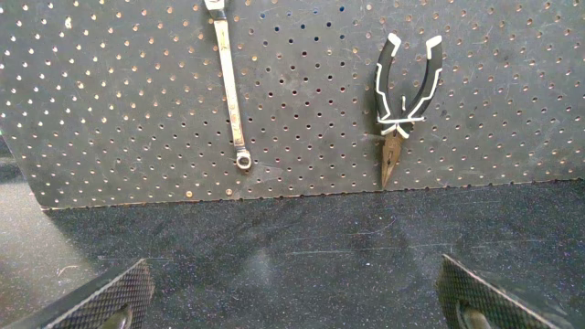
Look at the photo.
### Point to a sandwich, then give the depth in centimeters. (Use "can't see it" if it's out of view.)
can't see it

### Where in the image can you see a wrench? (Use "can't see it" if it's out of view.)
229,87

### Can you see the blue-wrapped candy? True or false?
False

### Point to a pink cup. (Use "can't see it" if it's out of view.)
can't see it

